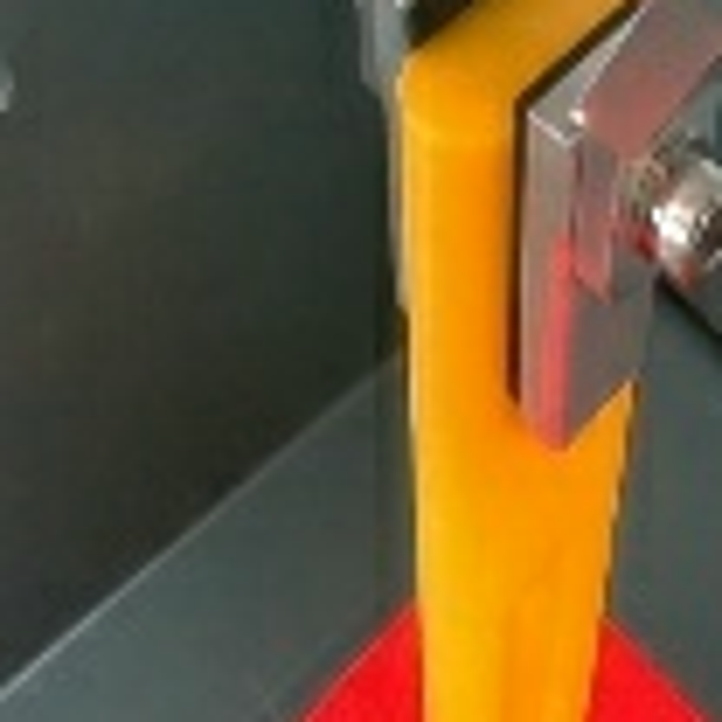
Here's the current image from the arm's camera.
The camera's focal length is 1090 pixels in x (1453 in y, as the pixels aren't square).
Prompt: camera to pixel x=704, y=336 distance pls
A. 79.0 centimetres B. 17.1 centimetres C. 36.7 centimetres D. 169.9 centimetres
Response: C

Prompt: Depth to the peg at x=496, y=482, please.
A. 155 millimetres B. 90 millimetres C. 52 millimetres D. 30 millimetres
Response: A

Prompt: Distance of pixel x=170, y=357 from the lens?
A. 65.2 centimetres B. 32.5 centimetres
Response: B

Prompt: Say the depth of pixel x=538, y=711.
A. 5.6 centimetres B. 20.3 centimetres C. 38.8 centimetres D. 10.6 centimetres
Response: B

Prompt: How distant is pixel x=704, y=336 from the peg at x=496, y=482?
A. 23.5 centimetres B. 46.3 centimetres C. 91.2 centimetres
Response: A

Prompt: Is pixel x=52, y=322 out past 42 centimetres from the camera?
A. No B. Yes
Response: A

